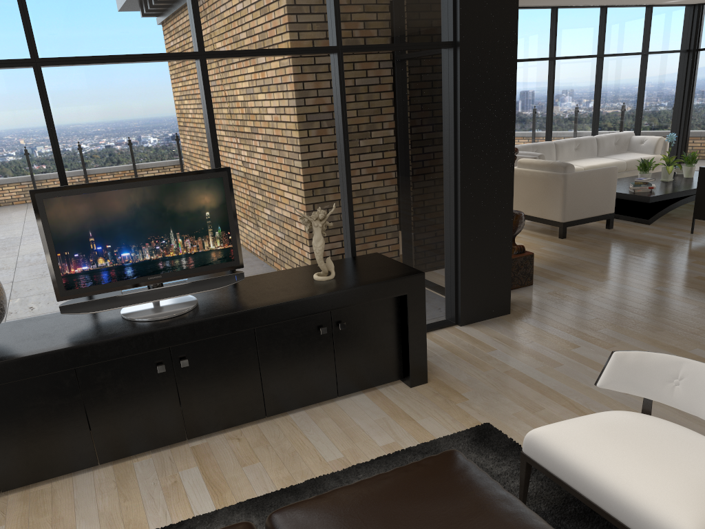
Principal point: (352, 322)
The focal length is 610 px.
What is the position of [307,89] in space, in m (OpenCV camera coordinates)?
(-0.28, -1.46, 3.80)

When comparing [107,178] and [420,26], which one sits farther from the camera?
[420,26]

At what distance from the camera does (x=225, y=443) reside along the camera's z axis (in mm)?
3389

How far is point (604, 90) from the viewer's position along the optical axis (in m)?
9.88

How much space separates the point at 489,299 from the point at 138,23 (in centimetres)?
307

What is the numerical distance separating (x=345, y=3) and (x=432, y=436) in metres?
2.67

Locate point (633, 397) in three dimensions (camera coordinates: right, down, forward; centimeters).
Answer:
(164, 44, 355)

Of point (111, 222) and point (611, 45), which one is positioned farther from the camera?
point (611, 45)

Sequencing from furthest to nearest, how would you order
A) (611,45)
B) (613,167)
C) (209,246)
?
(611,45) > (613,167) > (209,246)

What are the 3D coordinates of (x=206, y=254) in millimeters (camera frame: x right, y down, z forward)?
(-802, -376, 3348)

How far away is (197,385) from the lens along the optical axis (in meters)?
3.32

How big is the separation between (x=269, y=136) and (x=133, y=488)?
2203 mm

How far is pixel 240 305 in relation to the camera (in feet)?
10.8

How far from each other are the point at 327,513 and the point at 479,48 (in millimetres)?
3392

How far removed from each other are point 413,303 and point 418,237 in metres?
0.96

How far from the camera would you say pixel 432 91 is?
13.7ft

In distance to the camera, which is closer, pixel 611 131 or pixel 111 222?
pixel 111 222

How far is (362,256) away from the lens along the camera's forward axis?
13.4 ft

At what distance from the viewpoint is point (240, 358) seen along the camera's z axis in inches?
133

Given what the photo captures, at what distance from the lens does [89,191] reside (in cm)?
300

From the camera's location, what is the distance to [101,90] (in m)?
3.32

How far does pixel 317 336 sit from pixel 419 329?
0.65m

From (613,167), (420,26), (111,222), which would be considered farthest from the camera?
(613,167)
